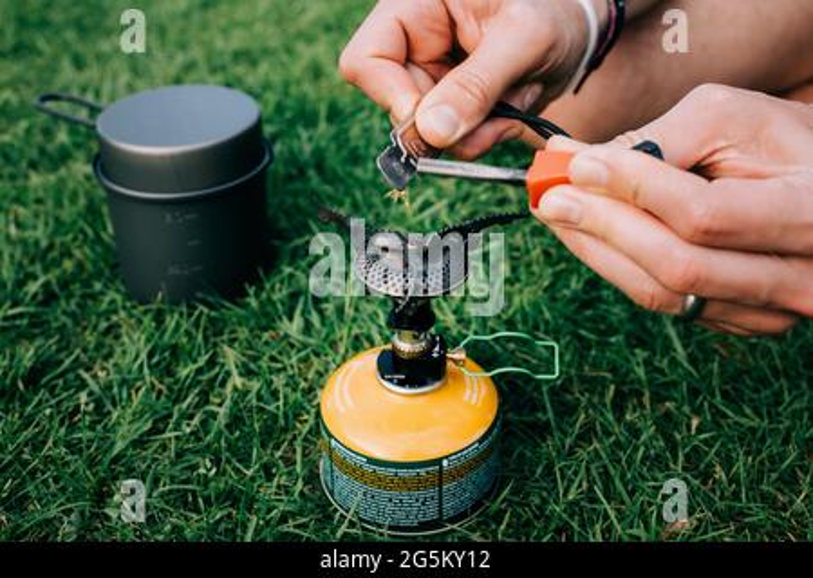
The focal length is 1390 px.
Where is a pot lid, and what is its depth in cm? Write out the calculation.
Pixel: (179, 138)
Edges: (100, 147), (261, 130)
Size in the image = √((261 − 100)² + (147 − 130)²) = 162 px
Real size ≈ 10.9 cm
Depth = focal length × real size / size in the image = 1390 × 10.9 / 162 = 93.5 cm
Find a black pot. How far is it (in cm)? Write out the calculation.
Pixel: (181, 188)
Edges: (149, 91), (221, 295)
Size in the image = √((221 − 149)² + (295 − 91)²) = 216 px
Real size ≈ 14.8 cm
Depth = focal length × real size / size in the image = 1390 × 14.8 / 216 = 95.2 cm
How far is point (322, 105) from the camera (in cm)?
120.3
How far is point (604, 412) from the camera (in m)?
0.88
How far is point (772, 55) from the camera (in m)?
0.94
